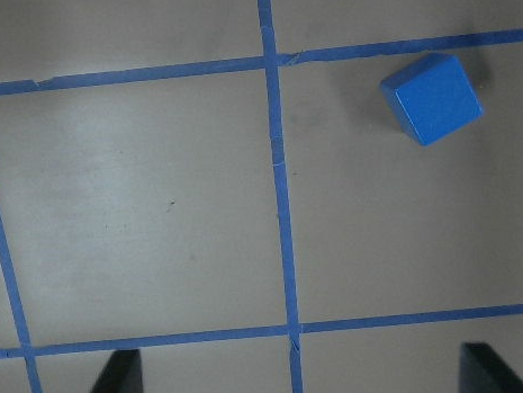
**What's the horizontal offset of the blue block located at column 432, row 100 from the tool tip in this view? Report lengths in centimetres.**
right 11.0 centimetres

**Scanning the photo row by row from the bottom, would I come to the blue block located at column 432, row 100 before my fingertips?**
no

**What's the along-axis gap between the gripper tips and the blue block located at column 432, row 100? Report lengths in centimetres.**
roughly 22.1 centimetres

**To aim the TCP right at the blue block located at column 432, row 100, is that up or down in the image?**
up

